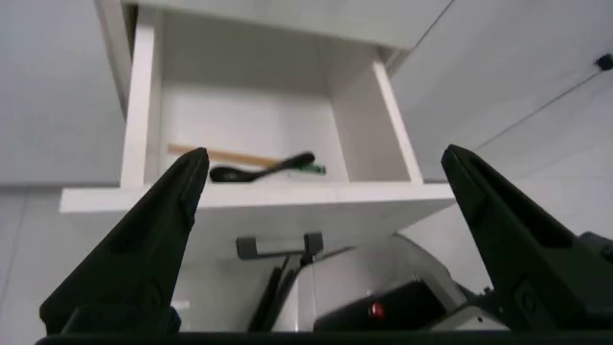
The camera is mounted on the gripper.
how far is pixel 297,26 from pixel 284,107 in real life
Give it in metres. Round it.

0.23 m

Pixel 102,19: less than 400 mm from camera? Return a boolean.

True

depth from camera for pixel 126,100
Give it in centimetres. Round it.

38 cm

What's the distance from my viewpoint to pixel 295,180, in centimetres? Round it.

50 cm

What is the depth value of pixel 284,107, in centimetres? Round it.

57 cm

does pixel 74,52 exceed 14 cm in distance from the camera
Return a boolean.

True

